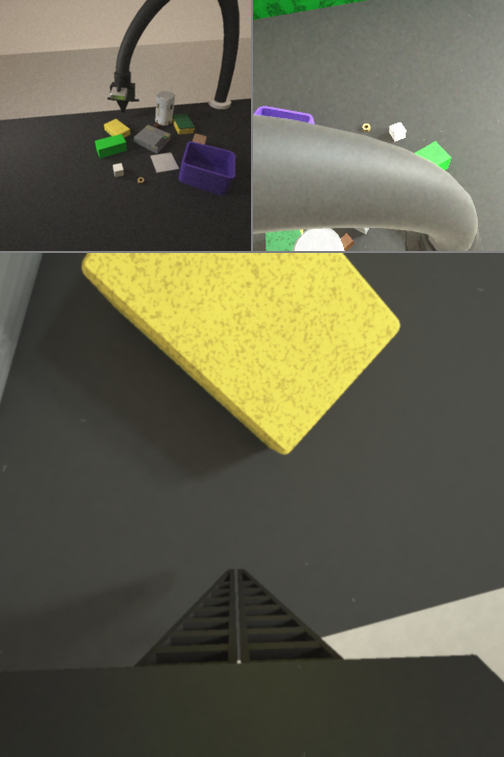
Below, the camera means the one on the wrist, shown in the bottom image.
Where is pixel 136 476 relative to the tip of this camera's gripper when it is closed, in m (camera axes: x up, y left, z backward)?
(0.044, 0.049, -0.014)

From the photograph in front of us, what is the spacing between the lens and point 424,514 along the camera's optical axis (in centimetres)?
15.4

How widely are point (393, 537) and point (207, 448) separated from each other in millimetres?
109

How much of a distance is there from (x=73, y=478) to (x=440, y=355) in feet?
0.591

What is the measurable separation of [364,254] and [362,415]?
0.063 m

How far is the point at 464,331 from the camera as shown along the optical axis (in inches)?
5.14

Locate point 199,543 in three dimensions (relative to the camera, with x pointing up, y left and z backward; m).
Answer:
(-0.020, 0.028, -0.146)

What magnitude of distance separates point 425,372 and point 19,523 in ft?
0.684

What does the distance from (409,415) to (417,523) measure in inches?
2.22

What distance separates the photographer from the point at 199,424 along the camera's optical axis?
130mm

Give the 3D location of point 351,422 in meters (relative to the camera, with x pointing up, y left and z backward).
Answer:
(0.039, -0.046, -0.137)

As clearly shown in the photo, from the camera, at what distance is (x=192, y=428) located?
13.0 centimetres

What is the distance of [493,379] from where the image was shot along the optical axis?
0.138m

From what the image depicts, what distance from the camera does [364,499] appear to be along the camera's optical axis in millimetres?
148

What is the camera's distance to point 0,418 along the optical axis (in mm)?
120

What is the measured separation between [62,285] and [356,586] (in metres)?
0.199

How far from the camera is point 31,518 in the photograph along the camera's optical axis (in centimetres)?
13.3

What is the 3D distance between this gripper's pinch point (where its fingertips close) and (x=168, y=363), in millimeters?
97

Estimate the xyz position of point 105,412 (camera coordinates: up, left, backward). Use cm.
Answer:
(4.3, 6.7, -12.4)

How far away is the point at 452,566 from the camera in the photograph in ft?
0.540
